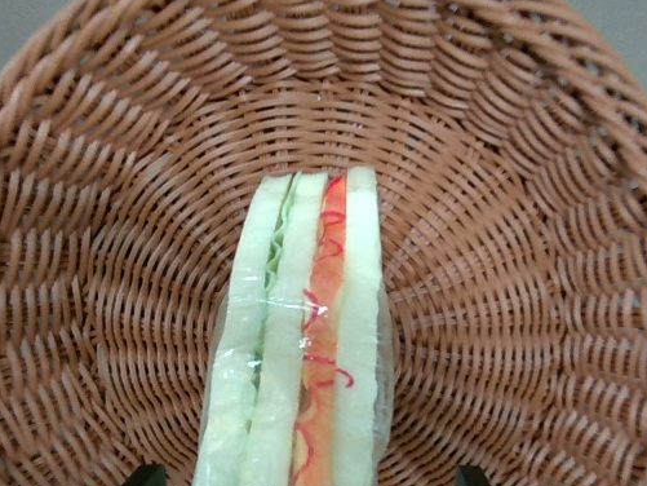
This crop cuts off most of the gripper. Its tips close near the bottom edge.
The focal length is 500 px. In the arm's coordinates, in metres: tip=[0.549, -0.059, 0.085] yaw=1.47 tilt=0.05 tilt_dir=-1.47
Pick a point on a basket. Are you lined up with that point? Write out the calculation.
Basket: at (550, 274)
Where the gripper would land: (315, 474)
Error right in the image ~ 0.096 m
Error up in the image ~ 0.058 m
Image right, in the arm's axes = (cos(yaw), sin(yaw)) = (cos(1.47), sin(1.47)) = (0.101, 0.995)
Image up, in the arm's axes = (-sin(yaw), cos(yaw)) = (-0.995, 0.101)
Move = error right * image right + error up * image up = 0.096 * (0.101, 0.995) + 0.058 * (-0.995, 0.101) = (-0.048, 0.101) m
New position = tip + move = (0.549, -0.059) + (-0.048, 0.101) = (0.501, 0.042) m
Length of the move = sqrt((-0.048)**2 + 0.101**2) = 0.112 m
Lined up (within 0.02 m)? 0.112 >= 0.02, so no
